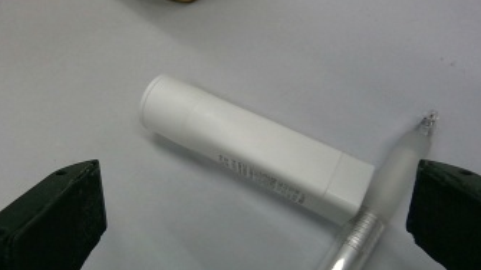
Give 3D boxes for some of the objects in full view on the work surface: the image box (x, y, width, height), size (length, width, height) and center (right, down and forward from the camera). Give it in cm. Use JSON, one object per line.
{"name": "white cylindrical tube", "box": [141, 76, 232, 148], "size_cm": [8.5, 2.1, 2.3], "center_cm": [0.2, 0.6, 11.8]}

